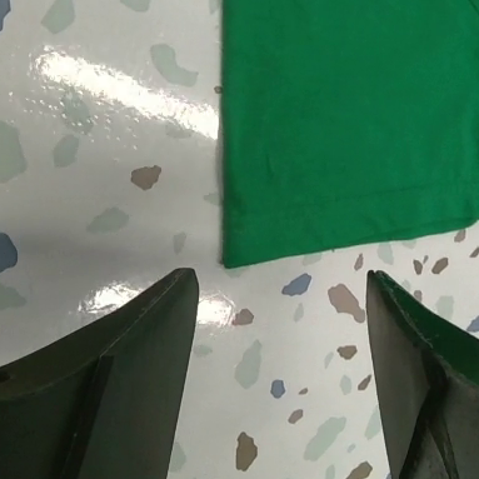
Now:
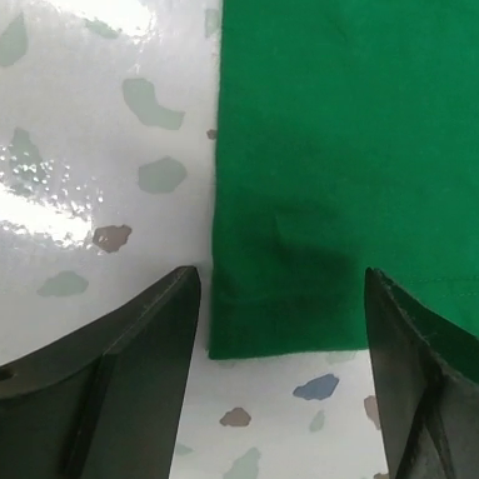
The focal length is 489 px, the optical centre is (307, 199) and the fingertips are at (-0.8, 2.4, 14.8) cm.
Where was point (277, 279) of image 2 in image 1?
[269, 200]
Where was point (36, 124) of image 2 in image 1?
[83, 82]
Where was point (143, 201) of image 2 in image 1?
[169, 145]
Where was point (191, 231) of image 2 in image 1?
[206, 168]
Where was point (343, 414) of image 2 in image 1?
[315, 304]
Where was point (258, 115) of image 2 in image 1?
[251, 74]
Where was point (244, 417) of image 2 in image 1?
[249, 316]
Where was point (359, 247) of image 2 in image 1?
[322, 172]
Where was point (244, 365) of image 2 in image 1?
[247, 273]
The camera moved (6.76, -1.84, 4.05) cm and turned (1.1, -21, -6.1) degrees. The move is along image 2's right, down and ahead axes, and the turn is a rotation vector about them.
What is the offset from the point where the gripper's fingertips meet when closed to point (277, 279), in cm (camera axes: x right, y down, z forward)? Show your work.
In image 1: (269, 200)
Lens distortion: small
Corrected for the turn = (269, 200) rotated by (-1.1, 21, 6.1) degrees = (452, 215)
Parallax in x = 452 − 277 = 175 px
Pixels from centre = 452 − 307 = 145 px
Depth = (focal length × move right − pixels from centre × move ahead) ÷ parallax = (489 × 6.76 − 145 × 4.05) ÷ 175 = (3305.64 − 587.25) ÷ 175 = 2718.39 ÷ 175 = 15.5 cm
Right of the camera = (x − centre x) × depth ÷ focal length = (277 − 307) × 15.5 ÷ 489 = -1.0 cm
Down from the camera = (y − centre y) × depth ÷ focal length = (279 − 199) × 15.5 ÷ 489 = 2.5 cm
From the fingertips = (right, down, depth) − fingertips = (-1.0, 2.5, 15.5) − (-0.8, 2.4, 14.8) = (-0.2, 0.1, 0.7) cm
Between the fingers? yes
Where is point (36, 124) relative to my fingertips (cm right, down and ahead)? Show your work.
In image 1: (83, 82)
Lens distortion: small
Corrected for the turn = (83, 82) rotated by (-1.1, 21, 6.1) degrees = (288, 89)
Parallax in x = 288 − 36 = 252 px
Pixels from centre = 288 − 307 = -19 px
Depth = (focal length × move right − pixels from centre × move ahead) ÷ parallax = (489 × 6.76 − (-19) × 4.05) ÷ 252 = (3305.64 − (-76.95)) ÷ 252 = 3382.59 ÷ 252 = 13.4 cm
Right of the camera = (x − centre x) × depth ÷ focal length = (36 − 307) × 13.4 ÷ 489 = -7.4 cm
Down from the camera = (y − centre y) × depth ÷ focal length = (124 − 199) × 13.4 ÷ 489 = -2.1 cm
From the fingertips = (right, down, depth) − fingertips = (-7.4, -2.1, 13.4) − (-0.8, 2.4, 14.8) = (-6.6, -4.5, -1.4) cm
Between the fingers? no
